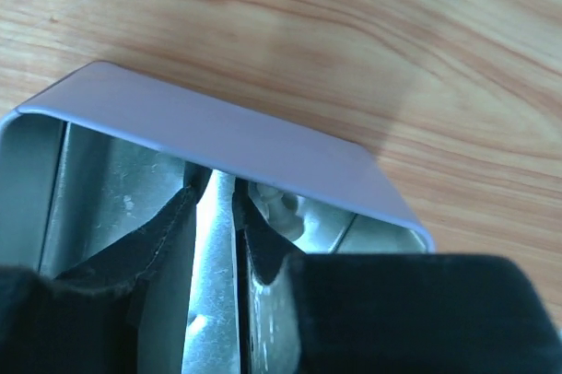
Distance between end-effector fingertips and the small white pawn? Use cm. 3.1 cm
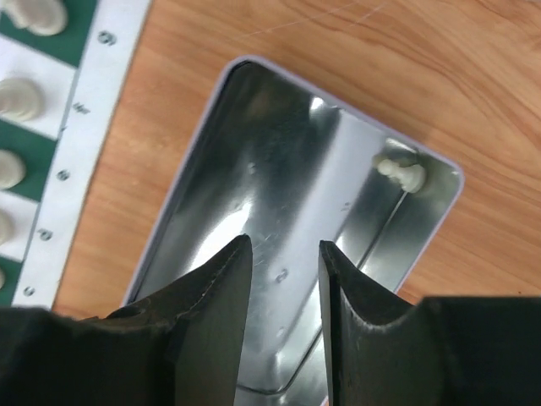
Distance between end-effector fingertips and the board at x=76, y=61? Use cm. 13.3 cm
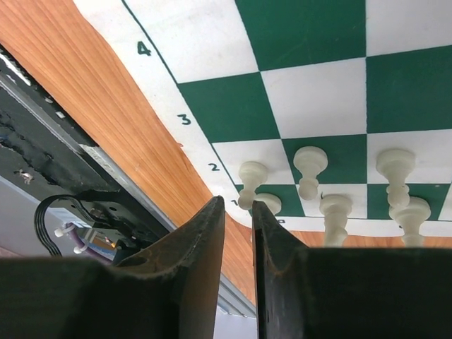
Distance between end-effector fingertips and the board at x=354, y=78? Use cm. 7.8 cm
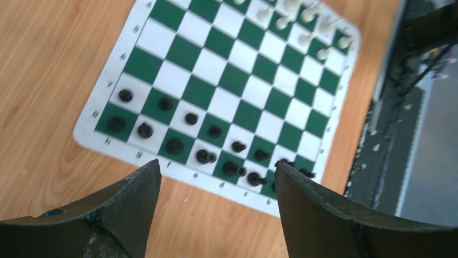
Distance between end-effector fingertips and the small white pawn at x=308, y=13? Use cm. 33.8 cm
